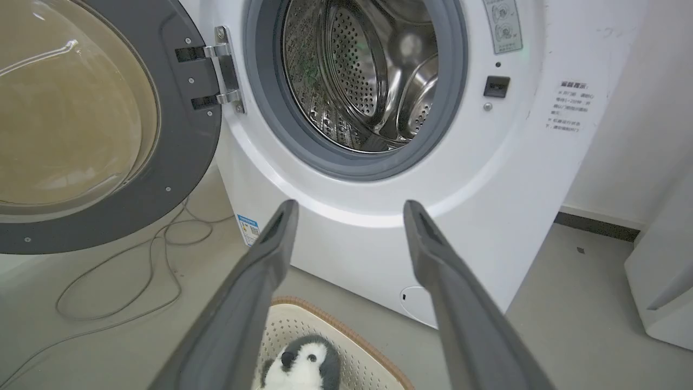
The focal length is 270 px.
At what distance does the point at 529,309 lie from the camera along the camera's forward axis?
57.5 centimetres

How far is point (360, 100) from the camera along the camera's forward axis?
76.9 centimetres

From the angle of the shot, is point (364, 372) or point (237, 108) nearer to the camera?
point (364, 372)

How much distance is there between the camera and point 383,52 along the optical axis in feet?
2.228

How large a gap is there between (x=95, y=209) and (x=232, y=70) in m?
0.315

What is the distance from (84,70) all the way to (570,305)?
3.207 ft

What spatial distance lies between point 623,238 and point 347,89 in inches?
34.94

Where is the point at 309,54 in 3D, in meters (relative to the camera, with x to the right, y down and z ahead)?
(-0.096, -0.367, 0.707)

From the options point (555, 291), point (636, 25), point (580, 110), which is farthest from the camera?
point (555, 291)

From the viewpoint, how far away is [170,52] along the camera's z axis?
0.382 meters

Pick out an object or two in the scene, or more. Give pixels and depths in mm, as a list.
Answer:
- cream basket (322, 330): 429 mm
- white washing machine (347, 216): 482 mm
- washing machine door (178, 156): 451 mm

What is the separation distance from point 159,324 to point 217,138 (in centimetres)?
44.6

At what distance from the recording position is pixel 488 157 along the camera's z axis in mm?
323

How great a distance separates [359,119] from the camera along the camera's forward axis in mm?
791

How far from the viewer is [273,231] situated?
9.3 cm

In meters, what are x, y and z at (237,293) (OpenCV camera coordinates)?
(-0.028, 0.026, 0.069)

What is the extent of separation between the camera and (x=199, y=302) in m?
0.624

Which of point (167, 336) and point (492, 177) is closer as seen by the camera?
point (492, 177)
